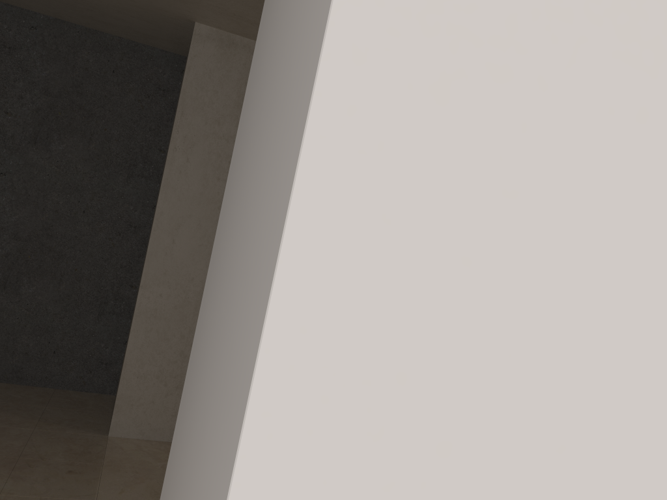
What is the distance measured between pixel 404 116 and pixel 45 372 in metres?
4.09

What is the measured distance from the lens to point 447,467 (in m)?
0.68

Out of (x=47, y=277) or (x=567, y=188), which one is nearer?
(x=567, y=188)

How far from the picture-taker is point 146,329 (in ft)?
11.3

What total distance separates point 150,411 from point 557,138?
10.8ft

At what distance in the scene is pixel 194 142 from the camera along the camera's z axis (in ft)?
11.3

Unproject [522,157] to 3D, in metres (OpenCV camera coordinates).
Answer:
(0.22, -0.11, 0.68)

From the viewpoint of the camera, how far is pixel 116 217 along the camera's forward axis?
4089 mm

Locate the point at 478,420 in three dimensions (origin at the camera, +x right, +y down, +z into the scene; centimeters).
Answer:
(17, 20, 69)

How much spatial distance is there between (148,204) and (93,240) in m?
0.45

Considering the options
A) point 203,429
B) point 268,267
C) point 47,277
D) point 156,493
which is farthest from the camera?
point 47,277

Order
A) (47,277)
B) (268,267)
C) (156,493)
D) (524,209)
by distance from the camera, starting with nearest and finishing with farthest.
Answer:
1. (268,267)
2. (524,209)
3. (156,493)
4. (47,277)

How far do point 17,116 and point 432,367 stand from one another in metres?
4.03

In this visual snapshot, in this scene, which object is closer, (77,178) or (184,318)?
(184,318)

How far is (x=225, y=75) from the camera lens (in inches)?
137

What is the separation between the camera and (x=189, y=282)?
3.49 m

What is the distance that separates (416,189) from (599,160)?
0.25 meters

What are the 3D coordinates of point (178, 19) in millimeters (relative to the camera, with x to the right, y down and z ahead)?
(-917, -1368, 3423)

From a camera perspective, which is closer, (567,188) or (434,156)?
(434,156)

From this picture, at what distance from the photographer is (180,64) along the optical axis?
416 centimetres

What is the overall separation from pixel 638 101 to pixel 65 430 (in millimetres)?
3502

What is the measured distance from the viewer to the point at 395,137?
0.63 m

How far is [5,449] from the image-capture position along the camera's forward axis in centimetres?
296
